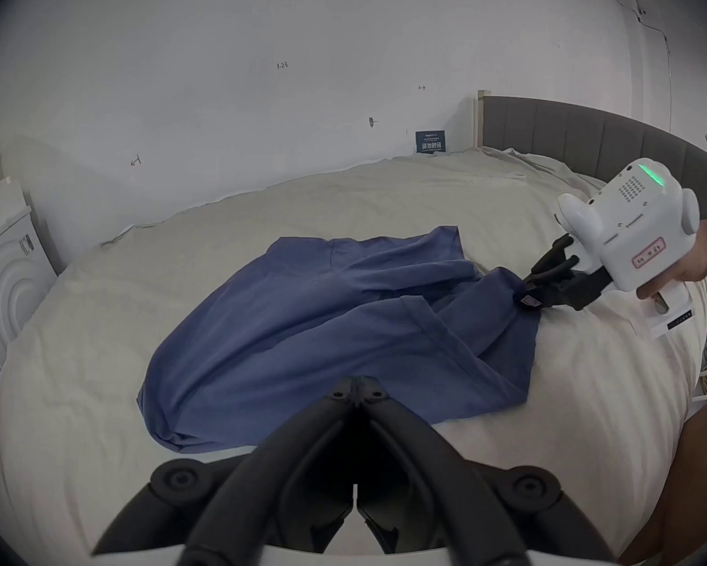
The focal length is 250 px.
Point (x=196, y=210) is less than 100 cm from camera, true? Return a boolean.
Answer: True
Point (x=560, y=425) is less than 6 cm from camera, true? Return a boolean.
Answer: False
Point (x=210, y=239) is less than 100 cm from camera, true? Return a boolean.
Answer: True
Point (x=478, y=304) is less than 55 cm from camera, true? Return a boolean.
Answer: True
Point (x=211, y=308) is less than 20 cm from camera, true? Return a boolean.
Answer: False
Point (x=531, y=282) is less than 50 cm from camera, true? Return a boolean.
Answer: True
